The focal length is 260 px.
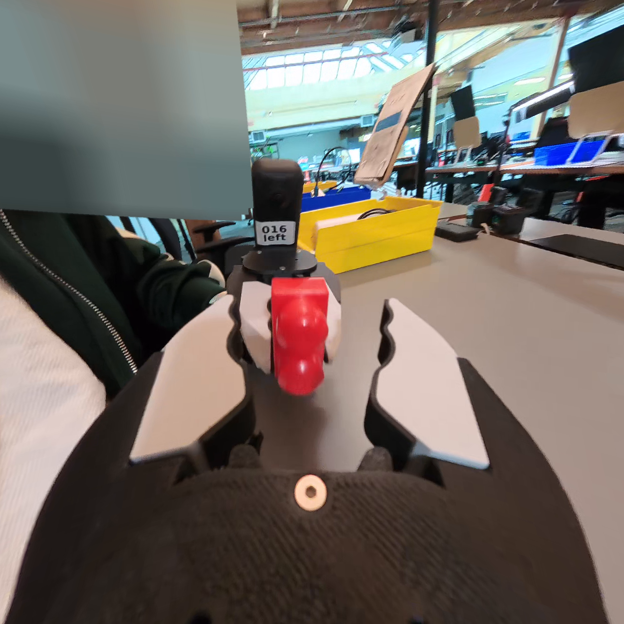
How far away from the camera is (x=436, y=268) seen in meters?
0.512

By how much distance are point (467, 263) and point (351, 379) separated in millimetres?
382

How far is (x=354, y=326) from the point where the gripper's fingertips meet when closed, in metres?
0.238

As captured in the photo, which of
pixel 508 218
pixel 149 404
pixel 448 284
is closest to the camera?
pixel 149 404

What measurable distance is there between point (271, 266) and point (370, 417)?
0.620 ft

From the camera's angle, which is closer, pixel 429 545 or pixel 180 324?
pixel 429 545

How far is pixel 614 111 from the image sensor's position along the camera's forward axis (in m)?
1.333

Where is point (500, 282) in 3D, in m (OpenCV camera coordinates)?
(0.307, -0.048, 0.426)

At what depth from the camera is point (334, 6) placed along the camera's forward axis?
14.868 feet

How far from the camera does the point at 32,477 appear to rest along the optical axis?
0.533 ft

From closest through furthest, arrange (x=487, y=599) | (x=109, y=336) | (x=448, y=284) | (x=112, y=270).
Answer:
(x=487, y=599)
(x=109, y=336)
(x=112, y=270)
(x=448, y=284)

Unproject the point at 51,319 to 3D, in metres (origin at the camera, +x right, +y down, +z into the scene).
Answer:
(-0.201, 0.006, 0.202)

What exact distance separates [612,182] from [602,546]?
2.079 metres

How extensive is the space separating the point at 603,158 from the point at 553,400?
2331 millimetres

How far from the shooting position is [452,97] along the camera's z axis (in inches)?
89.65

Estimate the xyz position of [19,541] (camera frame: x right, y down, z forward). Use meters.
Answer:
(-0.168, 0.132, 0.151)

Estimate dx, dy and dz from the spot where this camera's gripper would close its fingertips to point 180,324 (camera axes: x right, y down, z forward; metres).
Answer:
(-0.179, 0.024, 0.212)

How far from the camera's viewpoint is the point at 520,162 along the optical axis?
2.034 metres

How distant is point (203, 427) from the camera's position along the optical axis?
66 millimetres

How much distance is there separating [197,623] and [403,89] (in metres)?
1.581

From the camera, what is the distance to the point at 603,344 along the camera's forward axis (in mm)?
277

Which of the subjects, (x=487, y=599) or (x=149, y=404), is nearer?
(x=487, y=599)

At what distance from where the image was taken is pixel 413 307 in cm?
39.7

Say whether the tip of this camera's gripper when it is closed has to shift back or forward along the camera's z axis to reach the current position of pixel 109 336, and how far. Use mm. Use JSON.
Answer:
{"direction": "forward", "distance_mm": 80}

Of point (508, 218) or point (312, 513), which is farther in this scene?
point (508, 218)

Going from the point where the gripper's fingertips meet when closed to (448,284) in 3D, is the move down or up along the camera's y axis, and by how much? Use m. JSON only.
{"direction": "up", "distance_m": 0.040}

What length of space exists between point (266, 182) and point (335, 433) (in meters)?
0.221
